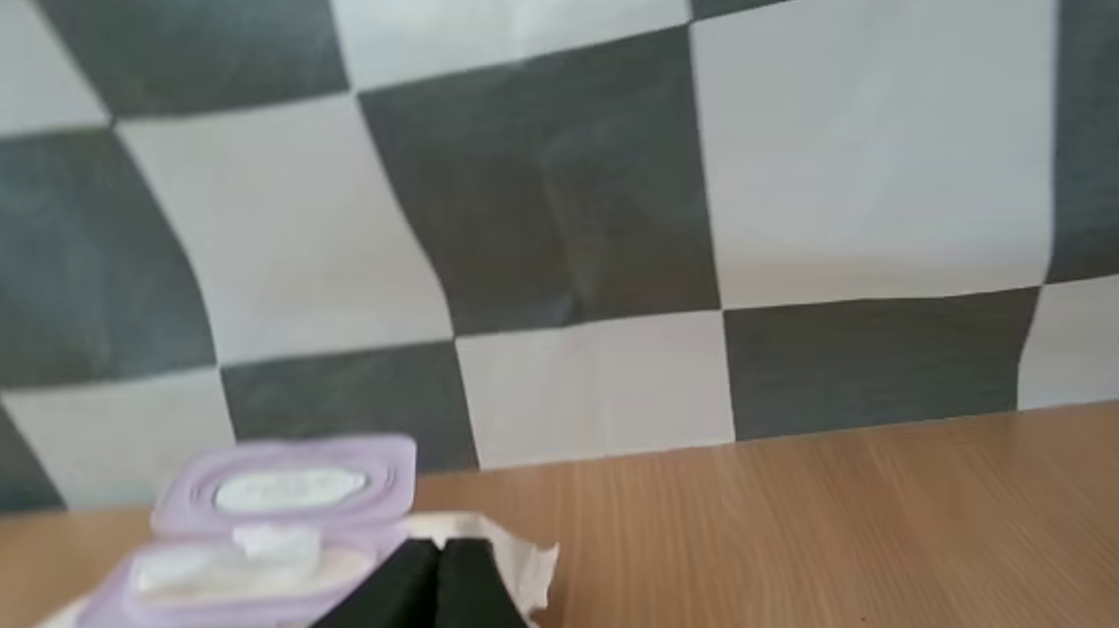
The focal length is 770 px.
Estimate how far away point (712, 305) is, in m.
0.422
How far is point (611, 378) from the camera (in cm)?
45.3
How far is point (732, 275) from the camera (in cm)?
40.7
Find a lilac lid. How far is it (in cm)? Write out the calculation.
Position in the image: (342, 481)
Opposite edges: (168, 490), (414, 479)
Size in pixels = √((414 − 168)² + (490 − 479)²) = 246 px
Real size ≈ 10.9 cm
Distance from the camera = focal length × real size ÷ size in pixels = 770 × 10.9 ÷ 246 = 34.1 cm
